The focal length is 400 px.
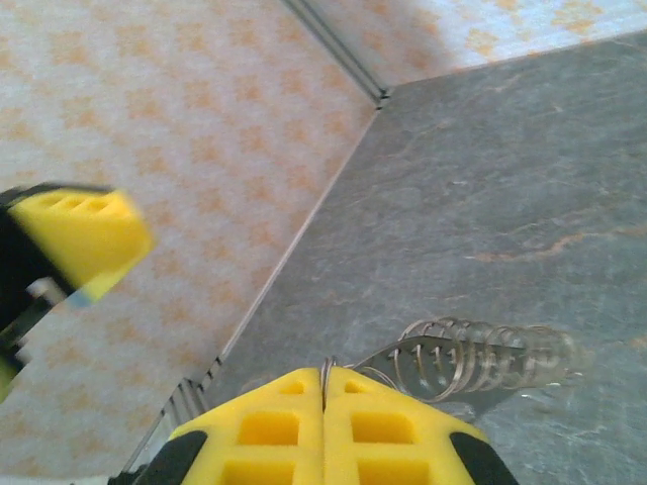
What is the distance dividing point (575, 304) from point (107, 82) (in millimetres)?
706

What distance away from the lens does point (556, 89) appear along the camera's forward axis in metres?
0.49

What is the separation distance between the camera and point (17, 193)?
0.608 feet

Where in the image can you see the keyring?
(326, 371)

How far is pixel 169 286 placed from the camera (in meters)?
0.74

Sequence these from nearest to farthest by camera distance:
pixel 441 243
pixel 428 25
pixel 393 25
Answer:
1. pixel 441 243
2. pixel 428 25
3. pixel 393 25

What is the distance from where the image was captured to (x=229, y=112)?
733 millimetres

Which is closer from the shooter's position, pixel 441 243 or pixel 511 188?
pixel 511 188

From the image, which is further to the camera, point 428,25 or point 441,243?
point 428,25

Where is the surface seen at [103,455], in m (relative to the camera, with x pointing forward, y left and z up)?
(0.741, 0.424, -0.409)

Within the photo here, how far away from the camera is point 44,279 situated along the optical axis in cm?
18.3

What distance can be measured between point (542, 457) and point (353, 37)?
2.444 ft

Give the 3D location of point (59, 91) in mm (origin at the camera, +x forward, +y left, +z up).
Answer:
(597, 409, 225)

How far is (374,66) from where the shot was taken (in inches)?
32.05

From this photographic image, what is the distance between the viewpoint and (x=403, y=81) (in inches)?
31.55

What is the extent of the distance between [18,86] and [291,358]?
56.3cm

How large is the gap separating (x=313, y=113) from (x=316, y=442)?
0.81 m

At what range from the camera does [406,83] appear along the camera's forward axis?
0.77 m
